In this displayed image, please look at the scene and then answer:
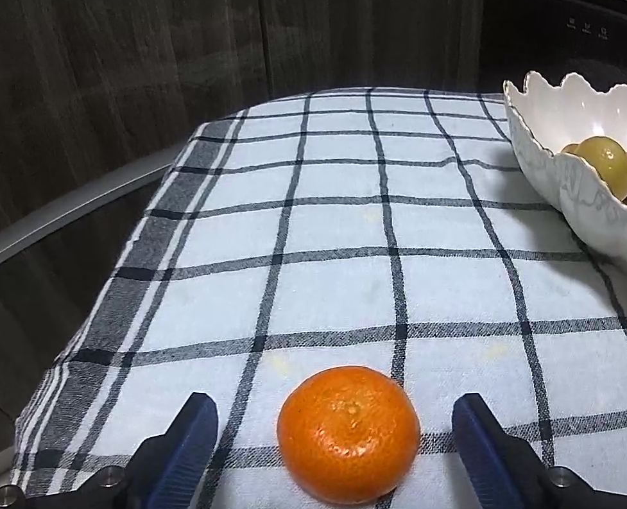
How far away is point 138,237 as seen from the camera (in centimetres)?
22.1

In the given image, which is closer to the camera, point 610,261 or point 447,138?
point 610,261

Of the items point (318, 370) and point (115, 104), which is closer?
point (318, 370)

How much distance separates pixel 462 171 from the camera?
0.892 ft

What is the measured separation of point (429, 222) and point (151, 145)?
373 mm

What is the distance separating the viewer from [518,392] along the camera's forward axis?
0.446 feet

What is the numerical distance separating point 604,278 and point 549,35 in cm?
52.1

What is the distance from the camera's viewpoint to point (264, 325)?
173mm

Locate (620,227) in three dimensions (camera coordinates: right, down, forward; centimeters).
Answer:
(14.4, -1.7, 14.4)

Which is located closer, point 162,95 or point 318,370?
point 318,370

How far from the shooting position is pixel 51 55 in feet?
1.039

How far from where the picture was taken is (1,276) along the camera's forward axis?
0.391 metres

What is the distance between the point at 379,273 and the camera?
195mm

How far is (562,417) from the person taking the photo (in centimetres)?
12.4

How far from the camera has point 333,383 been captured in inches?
4.42

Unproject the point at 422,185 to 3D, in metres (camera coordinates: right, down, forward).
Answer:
(0.074, -0.048, 0.258)

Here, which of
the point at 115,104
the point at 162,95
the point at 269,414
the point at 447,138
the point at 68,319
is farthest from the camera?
the point at 68,319

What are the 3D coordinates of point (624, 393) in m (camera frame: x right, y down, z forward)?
(0.138, 0.058, 0.125)

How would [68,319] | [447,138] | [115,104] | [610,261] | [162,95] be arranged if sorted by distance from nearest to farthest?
[610,261] < [447,138] < [115,104] < [162,95] < [68,319]

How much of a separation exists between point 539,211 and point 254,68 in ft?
1.299

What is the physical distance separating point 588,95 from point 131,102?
19.09 inches

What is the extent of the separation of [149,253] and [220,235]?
0.043m

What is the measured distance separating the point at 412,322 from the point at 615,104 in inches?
12.75
